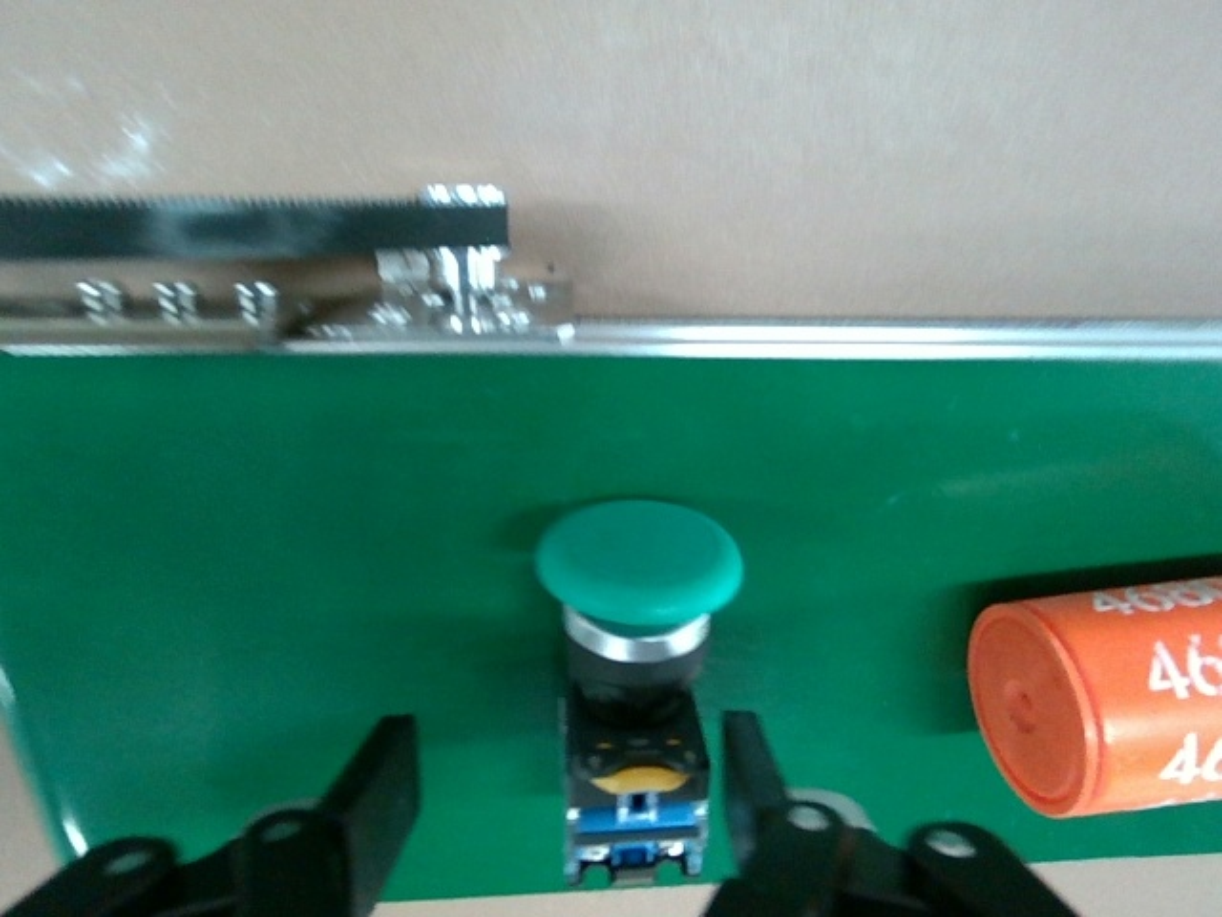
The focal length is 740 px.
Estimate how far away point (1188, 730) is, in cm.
14.5
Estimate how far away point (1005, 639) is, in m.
0.17
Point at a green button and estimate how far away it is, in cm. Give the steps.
Pixel: (652, 564)
Edges: (537, 565), (741, 565)
Apparent size = 741 - 537 = 204 px
Real size ~ 4.1 cm
Depth = focal length * real size / apparent size = 740 * 4.1 / 204 = 14.9 cm
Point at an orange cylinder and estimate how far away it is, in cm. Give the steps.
Pixel: (1096, 686)
Edges: (1091, 593), (1115, 811)
Apparent size = sqrt((1115 - 1091)**2 + (811 - 593)**2) = 219 px
Real size ~ 4.4 cm
Depth = focal length * real size / apparent size = 740 * 4.4 / 219 = 14.9 cm
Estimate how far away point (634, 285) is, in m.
0.21
